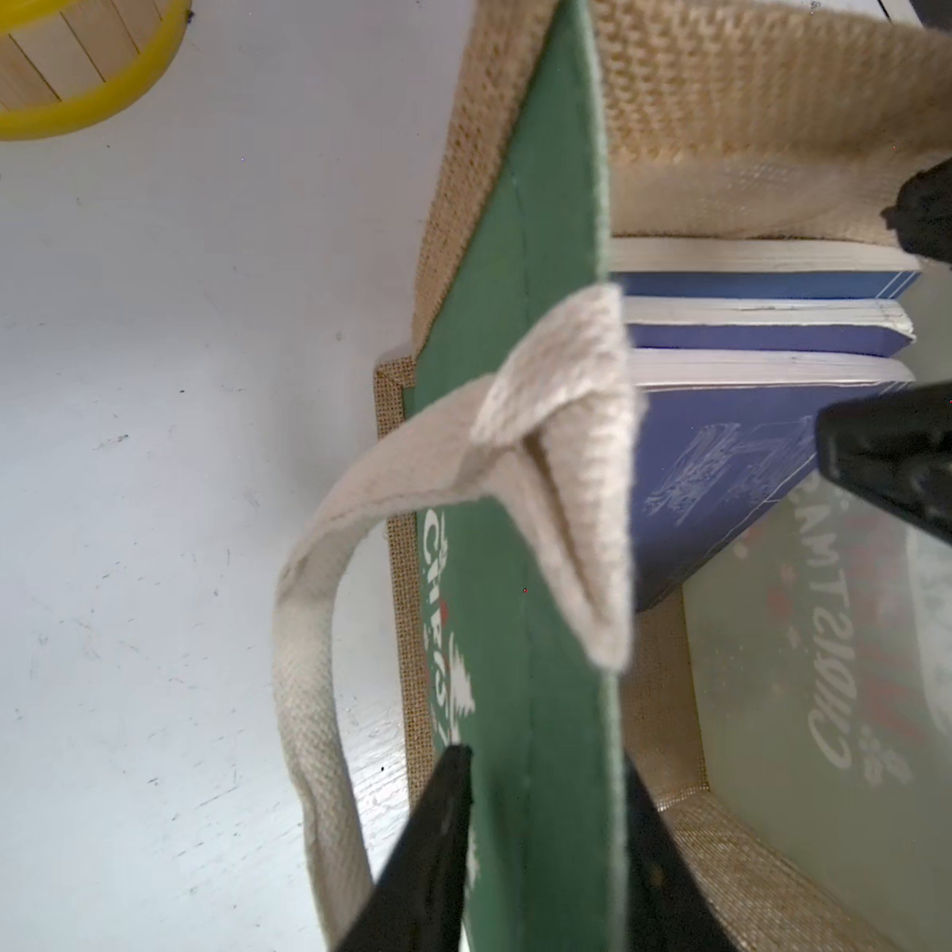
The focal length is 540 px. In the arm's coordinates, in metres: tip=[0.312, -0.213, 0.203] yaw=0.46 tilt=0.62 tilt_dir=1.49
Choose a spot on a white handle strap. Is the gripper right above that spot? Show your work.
White handle strap: pixel (526, 438)
Spot straight below the gripper: (452, 661)
Offset right in the image ~ -0.012 m (as if seen from straight overhead; perspective puts the point's pixel right of the landing spot)
Offset up in the image ~ 0.052 m
Image right, in the arm's axes = (cos(yaw), sin(yaw)) = (cos(0.46), sin(0.46)) = (0.896, 0.444)
Image up, in the arm's axes = (-sin(yaw), cos(yaw)) = (-0.444, 0.896)
Move = offset right * image right + offset up * image up = -0.012 * (0.896, 0.444) + 0.052 * (-0.444, 0.896) = (-0.034, 0.041) m
New position = tip + move = (0.312, -0.213) + (-0.034, 0.041) = (0.278, -0.172) m
Distance to move = sqrt((-0.034)**2 + 0.041**2) = 0.053 m
Lined up (within 0.02 m)? 0.053 >= 0.02, so no
